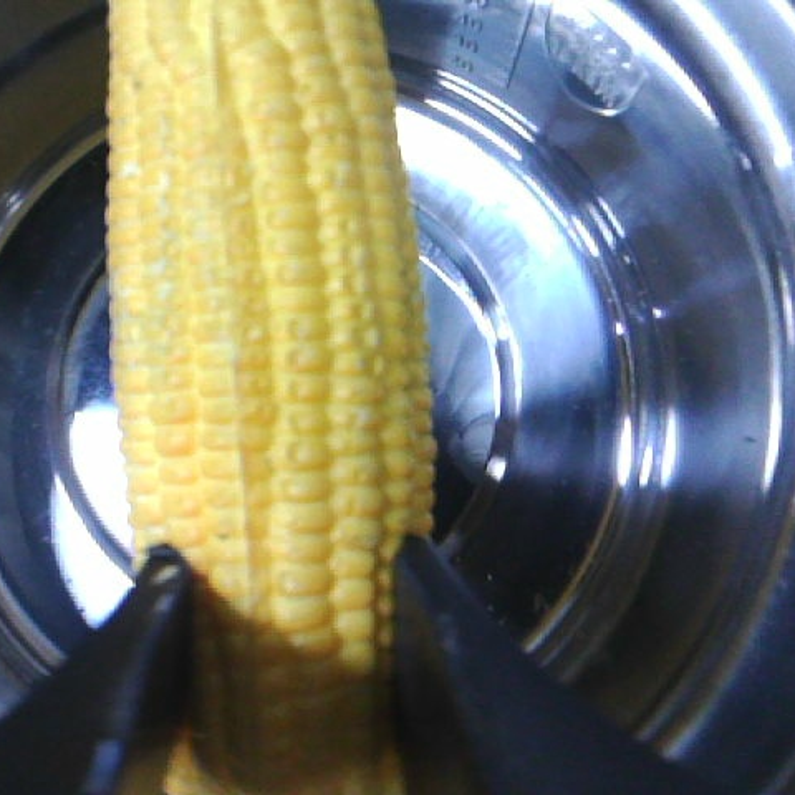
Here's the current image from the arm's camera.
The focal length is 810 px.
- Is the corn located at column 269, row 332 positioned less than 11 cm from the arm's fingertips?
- Yes
